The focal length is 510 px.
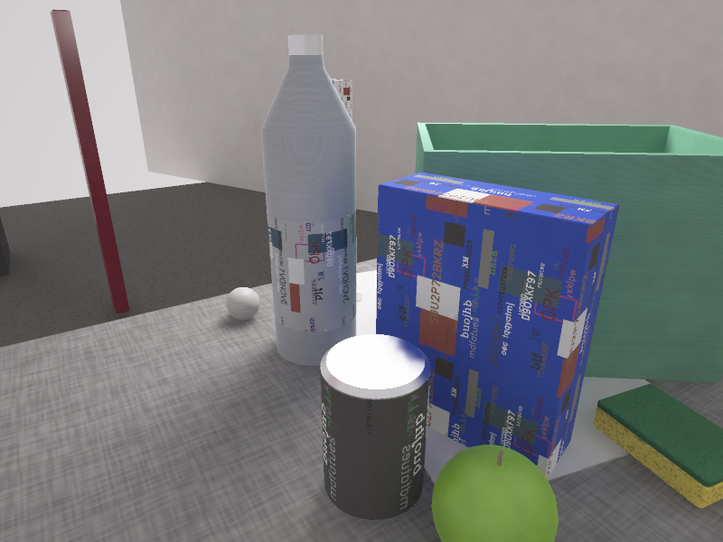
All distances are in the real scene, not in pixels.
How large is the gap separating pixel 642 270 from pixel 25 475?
1.770 feet

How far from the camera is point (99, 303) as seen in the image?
2.48 meters

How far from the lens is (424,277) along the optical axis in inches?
15.35

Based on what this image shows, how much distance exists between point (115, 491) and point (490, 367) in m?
0.29

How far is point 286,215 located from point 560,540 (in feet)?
1.09

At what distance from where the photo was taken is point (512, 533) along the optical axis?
0.28 metres

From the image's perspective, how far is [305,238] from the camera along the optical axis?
0.47 metres

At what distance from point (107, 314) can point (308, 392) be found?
2.21 m

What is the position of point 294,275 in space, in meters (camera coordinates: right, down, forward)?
(-0.065, 0.004, 0.486)

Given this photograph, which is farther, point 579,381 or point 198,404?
point 198,404

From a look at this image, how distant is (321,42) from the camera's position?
0.44 metres

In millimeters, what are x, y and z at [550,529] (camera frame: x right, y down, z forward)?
(109, 149, 292)

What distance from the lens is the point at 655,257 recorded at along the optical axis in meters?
0.45

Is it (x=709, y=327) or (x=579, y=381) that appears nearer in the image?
(x=579, y=381)

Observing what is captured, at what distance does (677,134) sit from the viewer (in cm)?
57.2

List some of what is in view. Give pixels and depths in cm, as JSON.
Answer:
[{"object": "ball", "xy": [242, 303], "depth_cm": 59.5}, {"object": "bottle", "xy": [310, 208], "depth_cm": 45.8}, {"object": "sponge", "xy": [667, 440], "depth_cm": 38.5}, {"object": "box", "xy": [494, 303], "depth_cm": 35.7}]

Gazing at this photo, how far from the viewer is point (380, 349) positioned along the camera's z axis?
0.35 m

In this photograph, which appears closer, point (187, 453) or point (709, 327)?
point (187, 453)
